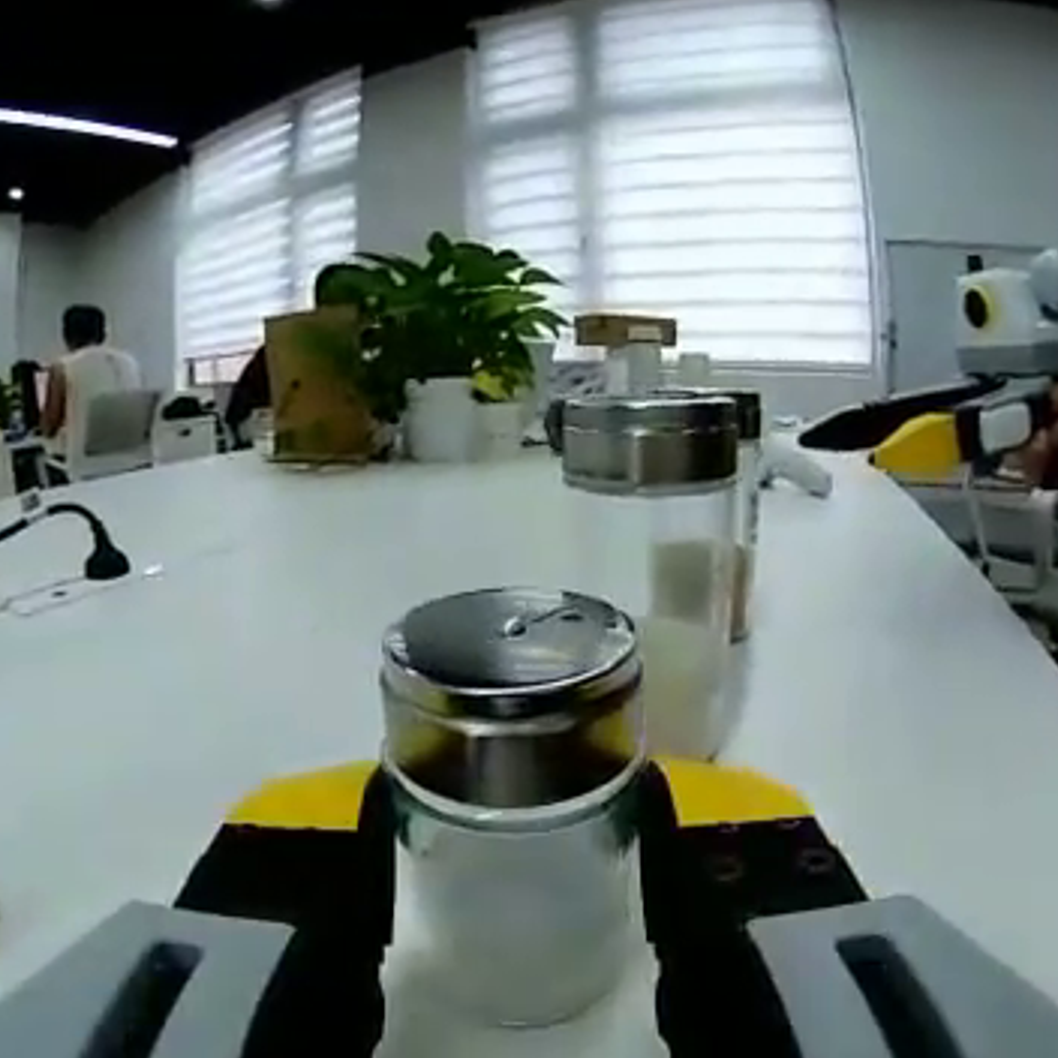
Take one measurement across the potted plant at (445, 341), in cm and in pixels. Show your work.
Actual size ≈ 31.5 cm
Edges: (356, 383), (544, 296)
Size in pixels = √((544 - 356)² + (383 - 296)²) = 207 px
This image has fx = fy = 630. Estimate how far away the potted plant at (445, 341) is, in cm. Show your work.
Distance from the camera = focal length · actual size / size in pixels = 630 · 31.5 / 207 = 95.9 cm
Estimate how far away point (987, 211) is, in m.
1.72
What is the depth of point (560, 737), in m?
0.09
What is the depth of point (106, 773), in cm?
17.3
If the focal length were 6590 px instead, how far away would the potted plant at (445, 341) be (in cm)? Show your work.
Distance from the camera = focal length · actual size / size in pixels = 6590 · 31.5 / 207 = 1002.8 cm
